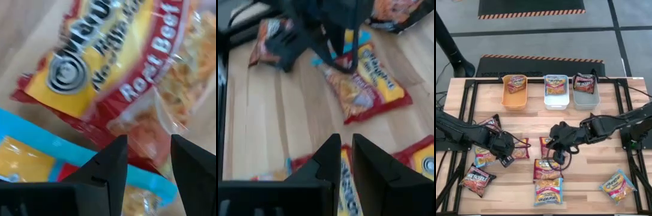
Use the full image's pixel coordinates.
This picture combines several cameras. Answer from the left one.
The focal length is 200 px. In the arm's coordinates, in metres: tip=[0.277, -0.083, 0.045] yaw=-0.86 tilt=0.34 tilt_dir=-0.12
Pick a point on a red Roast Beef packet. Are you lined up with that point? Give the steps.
Red Roast Beef packet: pixel (129, 72)
Spot straight below the gripper: (147, 142)
Offset right in the picture ≈ -0.011 m
Offset up in the picture ≈ 0.039 m
Picture right, in the arm's axes = (cos(yaw), sin(yaw)) = (cos(-0.86), sin(-0.86)) = (0.652, -0.758)
Picture up, in the arm's axes = (-sin(yaw), cos(yaw)) = (0.758, 0.652)
Move = offset right × picture right + offset up × picture up = -0.011 × (0.652, -0.758) + 0.039 × (0.758, 0.652) = (0.022, 0.034) m
Target = tip + move = (0.277, -0.083) + (0.022, 0.034) = (0.299, -0.049) m
Distance to move = √(0.022² + 0.034²) = 0.040 m
Lined up (within 0.02 m)? 0.040 ≥ 0.02, so no
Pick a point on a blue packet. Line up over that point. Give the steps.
Blue packet: pixel (27, 150)
Spot straight below the gripper: (147, 142)
Offset right in the picture ≈ -0.064 m
Offset up in the picture ≈ -0.003 m
Picture right, in the arm's axes = (cos(yaw), sin(yaw)) = (cos(-0.86), sin(-0.86)) = (0.652, -0.758)
Picture up, in the arm's axes = (-sin(yaw), cos(yaw)) = (0.758, 0.652)
Move = offset right × picture right + offset up × picture up = -0.064 × (0.652, -0.758) + (-0.003) × (0.758, 0.652) = (-0.044, 0.047) m
Target = tip + move = (0.277, -0.083) + (-0.044, 0.047) = (0.233, -0.036) m
Distance to move = √((-0.044)² + 0.047²) = 0.064 m
Already lined up (within 0.02 m)? 0.064 ≥ 0.02, so no
